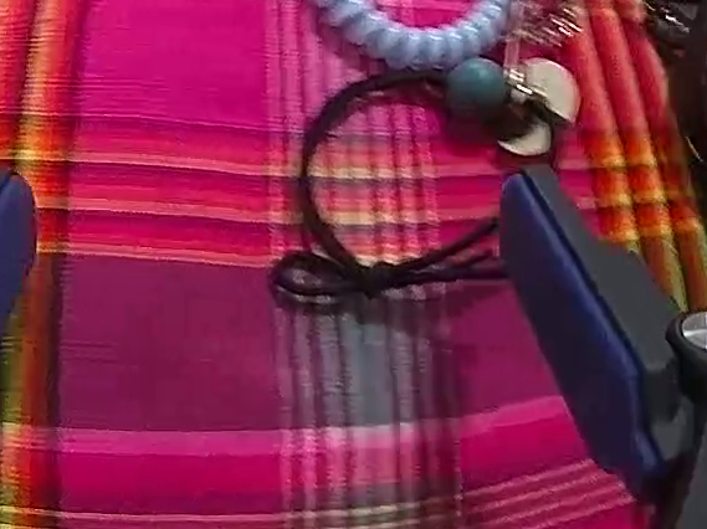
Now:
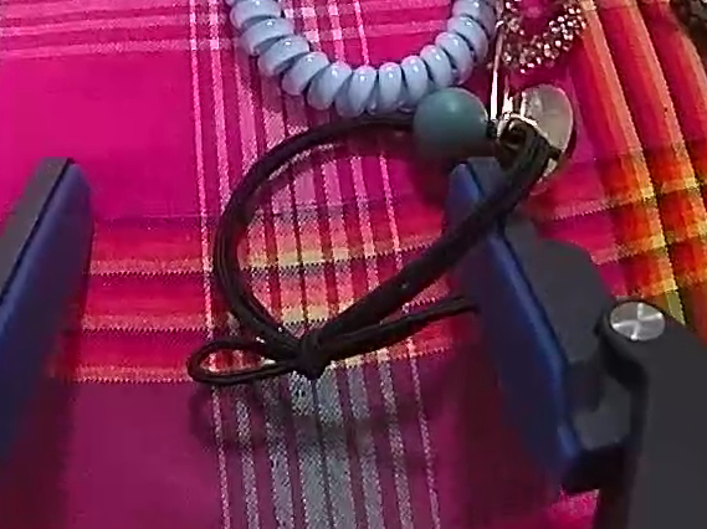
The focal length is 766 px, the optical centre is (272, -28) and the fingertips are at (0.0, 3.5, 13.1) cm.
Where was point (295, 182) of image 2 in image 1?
[351, 117]
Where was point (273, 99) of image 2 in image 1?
[334, 45]
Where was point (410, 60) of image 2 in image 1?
[450, 30]
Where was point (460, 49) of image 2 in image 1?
[488, 27]
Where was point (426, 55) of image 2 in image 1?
[463, 28]
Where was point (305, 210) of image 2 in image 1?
[356, 137]
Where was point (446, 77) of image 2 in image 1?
[476, 48]
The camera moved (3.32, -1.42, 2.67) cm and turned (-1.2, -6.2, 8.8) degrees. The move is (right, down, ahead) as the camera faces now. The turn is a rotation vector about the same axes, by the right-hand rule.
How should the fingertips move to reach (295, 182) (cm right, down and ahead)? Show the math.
Same point in image 1: (351, 117)
Lens distortion: small
With the camera's turn undone = (351, 117) rotated by (1.2, 6.2, -8.8) degrees = (456, 83)
Parallax in x = 456 − 295 = 161 px
Pixels from centre = 456 − 272 = 184 px
Depth = (focal length × move right − pixels from centre × move ahead) ÷ parallax = (766 × 3.32 − 184 × 2.67) ÷ 161 = (2543.12 − 491.28) ÷ 161 = 2051.84 ÷ 161 = 12.7 cm
Right of the camera = (x − centre x) × depth ÷ focal length = (295 − 272) × 12.7 ÷ 766 = 0.4 cm
Down from the camera = (y − centre y) × depth ÷ focal length = (182 − (-28)) × 12.7 ÷ 766 = 3.5 cm
From the fingertips = (right, down, depth) − fingertips = (0.4, 3.5, 12.7) − (0.0, 3.5, 13.1) = (0.4, 0.0, -0.4) cm
Between the fingers? yes
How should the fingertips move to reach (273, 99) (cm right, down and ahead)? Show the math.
Same point in image 1: (334, 45)
Lens distortion: small
With the camera's turn undone = (334, 45) rotated by (1.2, 6.2, -8.8) degrees = (427, 13)
Parallax in x = 427 − 273 = 154 px
Pixels from centre = 427 − 272 = 155 px
Depth = (focal length × move right − pixels from centre × move ahead) ÷ parallax = (766 × 3.32 − 155 × 2.67) ÷ 154 = (2543.12 − 413.85) ÷ 154 = 2129.27 ÷ 154 = 13.8 cm
Right of the camera = (x − centre x) × depth ÷ focal length = (273 − 272) × 13.8 ÷ 766 = 0.0 cm
Down from the camera = (y − centre y) × depth ÷ focal length = (99 − (-28)) × 13.8 ÷ 766 = 2.3 cm
From the fingertips = (right, down, depth) − fingertips = (0.0, 2.3, 13.8) − (0.0, 3.5, 13.1) = (0.0, -1.2, 0.7) cm
Between the fingers? maybe
